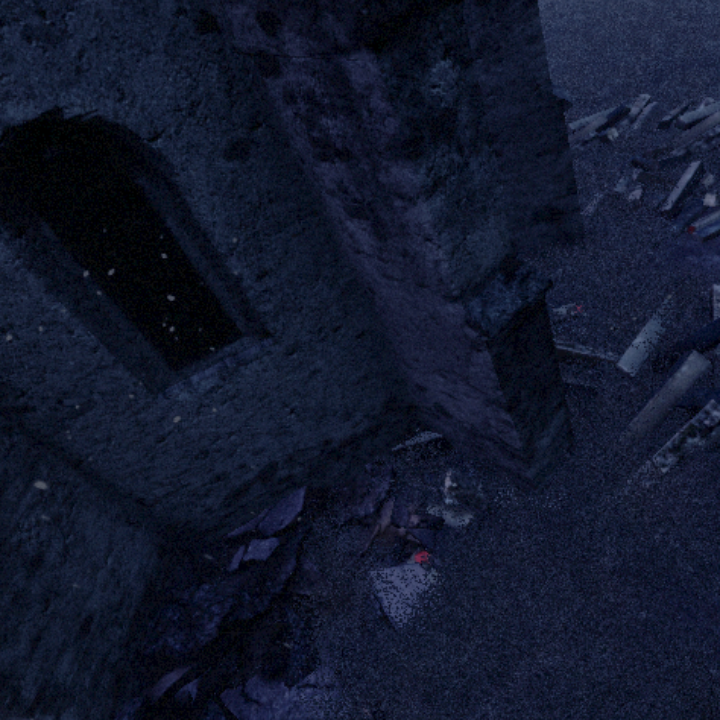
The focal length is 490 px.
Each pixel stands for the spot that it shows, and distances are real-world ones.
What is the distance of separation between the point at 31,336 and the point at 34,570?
1520 mm

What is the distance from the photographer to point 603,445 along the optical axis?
4153 mm

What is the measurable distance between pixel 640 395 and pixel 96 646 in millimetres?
4843

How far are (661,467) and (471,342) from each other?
2038mm

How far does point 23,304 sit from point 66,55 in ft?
4.90

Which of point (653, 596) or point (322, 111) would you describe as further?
point (653, 596)

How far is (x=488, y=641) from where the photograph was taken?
359 centimetres

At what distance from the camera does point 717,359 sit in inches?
166

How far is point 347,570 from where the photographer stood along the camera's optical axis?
450 cm

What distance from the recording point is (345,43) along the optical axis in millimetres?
2148

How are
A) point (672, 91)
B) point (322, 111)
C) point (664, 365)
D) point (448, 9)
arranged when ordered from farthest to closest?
point (672, 91) > point (664, 365) > point (322, 111) > point (448, 9)

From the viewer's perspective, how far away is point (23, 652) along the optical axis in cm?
334

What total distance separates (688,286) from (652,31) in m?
10.2

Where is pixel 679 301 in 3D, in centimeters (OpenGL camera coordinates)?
(363, 67, -512)

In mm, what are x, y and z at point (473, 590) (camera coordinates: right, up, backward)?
(890, -1750, -3790)

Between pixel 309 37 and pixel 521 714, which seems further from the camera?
pixel 521 714

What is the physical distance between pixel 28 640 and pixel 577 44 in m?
15.6

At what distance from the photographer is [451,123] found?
2490mm

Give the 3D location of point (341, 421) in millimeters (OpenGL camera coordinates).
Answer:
(-148, -550, -4584)

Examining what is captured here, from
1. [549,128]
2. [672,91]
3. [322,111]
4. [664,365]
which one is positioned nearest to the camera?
[322,111]

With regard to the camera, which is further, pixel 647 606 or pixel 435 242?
pixel 647 606

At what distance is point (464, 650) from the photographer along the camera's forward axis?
357 cm

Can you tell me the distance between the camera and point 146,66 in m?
2.68
